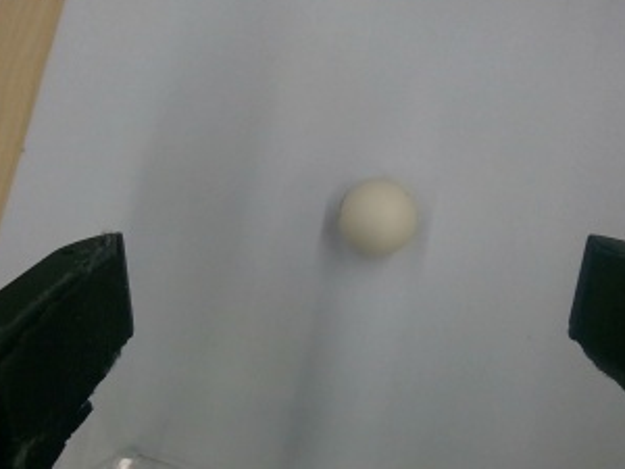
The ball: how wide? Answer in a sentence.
The width across the ball works out to 0.039 m.
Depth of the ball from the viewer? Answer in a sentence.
Measured from the camera, the ball is 0.219 m away.
